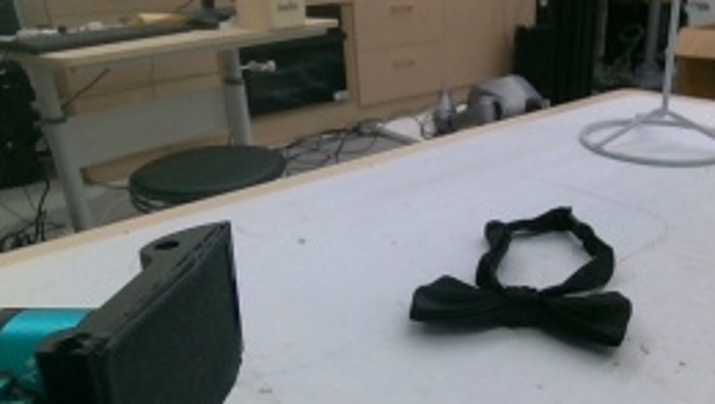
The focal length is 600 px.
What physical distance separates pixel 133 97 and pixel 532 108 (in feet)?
5.05

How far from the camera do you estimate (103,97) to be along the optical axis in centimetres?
223.1

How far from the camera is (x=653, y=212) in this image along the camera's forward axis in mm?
378

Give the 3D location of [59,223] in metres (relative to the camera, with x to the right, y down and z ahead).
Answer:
(-0.971, 0.075, 2.068)

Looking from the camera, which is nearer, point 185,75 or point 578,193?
point 578,193

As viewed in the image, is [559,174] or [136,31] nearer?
[559,174]

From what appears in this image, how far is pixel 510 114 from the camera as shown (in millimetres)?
2526

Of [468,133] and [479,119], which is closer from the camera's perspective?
[468,133]

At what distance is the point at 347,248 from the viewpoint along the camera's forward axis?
0.37m

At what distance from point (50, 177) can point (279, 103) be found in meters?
1.01

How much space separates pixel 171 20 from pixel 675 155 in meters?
1.49

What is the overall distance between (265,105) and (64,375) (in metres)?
2.90

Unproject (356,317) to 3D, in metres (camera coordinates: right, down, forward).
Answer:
(0.000, 0.057, 0.294)

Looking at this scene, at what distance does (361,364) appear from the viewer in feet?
0.85

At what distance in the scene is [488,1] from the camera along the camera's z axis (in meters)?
3.30

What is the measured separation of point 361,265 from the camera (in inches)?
13.56

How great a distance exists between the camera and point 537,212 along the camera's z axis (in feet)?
1.29
